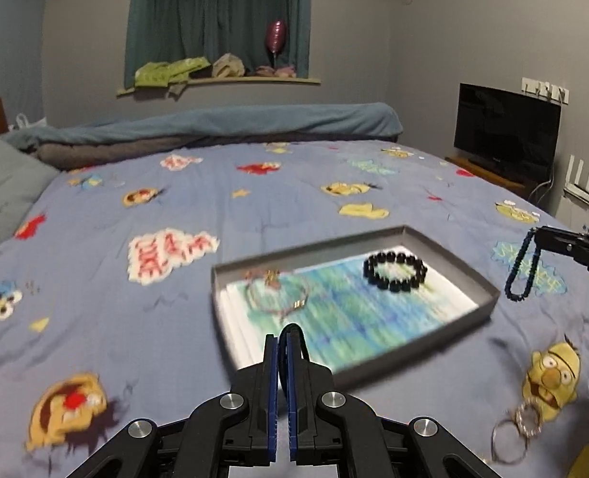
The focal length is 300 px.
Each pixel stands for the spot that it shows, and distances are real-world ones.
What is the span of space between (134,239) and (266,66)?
2577mm

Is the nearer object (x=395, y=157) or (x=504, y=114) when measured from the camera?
(x=395, y=157)

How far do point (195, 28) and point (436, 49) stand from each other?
2086 mm

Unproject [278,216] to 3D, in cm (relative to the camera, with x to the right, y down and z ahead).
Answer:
(-3.0, -4.2, 54.5)

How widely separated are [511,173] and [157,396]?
179.0 cm

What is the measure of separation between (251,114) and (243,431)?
1.281 m

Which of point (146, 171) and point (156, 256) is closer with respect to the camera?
point (156, 256)

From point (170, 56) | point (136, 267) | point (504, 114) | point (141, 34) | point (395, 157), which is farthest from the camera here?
point (170, 56)

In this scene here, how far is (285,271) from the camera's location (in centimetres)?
38.0

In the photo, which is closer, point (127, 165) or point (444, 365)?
point (444, 365)

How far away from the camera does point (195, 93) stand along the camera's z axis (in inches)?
78.91

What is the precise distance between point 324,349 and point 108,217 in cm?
53.0

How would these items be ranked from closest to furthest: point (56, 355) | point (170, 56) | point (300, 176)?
point (56, 355) → point (300, 176) → point (170, 56)

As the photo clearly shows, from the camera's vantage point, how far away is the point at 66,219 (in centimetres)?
52.4

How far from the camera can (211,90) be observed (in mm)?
2039

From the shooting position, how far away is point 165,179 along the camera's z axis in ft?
2.484

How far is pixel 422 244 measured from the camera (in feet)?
1.333

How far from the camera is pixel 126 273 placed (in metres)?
0.372

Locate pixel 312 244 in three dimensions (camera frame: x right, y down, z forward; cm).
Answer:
(2.4, 0.7, 38.6)

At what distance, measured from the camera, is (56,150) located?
870 millimetres

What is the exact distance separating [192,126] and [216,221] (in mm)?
755

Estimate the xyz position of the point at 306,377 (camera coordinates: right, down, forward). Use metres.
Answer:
(0.004, 0.042, 0.084)

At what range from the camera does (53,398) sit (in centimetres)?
18.3
